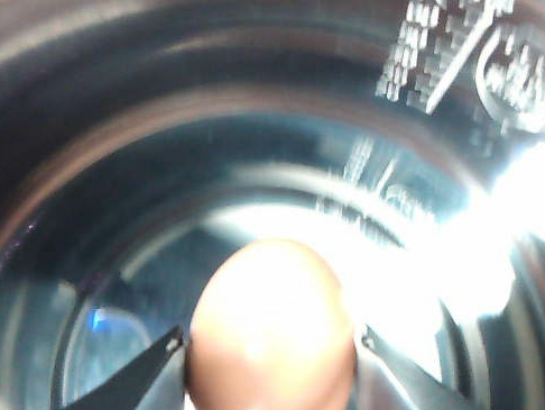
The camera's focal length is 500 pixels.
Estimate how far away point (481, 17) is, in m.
0.119
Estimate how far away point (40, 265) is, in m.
0.169
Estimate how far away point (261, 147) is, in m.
0.179
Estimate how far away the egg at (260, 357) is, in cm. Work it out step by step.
Real size ≈ 3.9 cm
Opposite edges: (187, 357), (354, 357)
Size in the image = 354 - 187 = 167 px
Depth = focal length × real size / size in the image = 500 × 3.9 / 167 = 11.7 cm
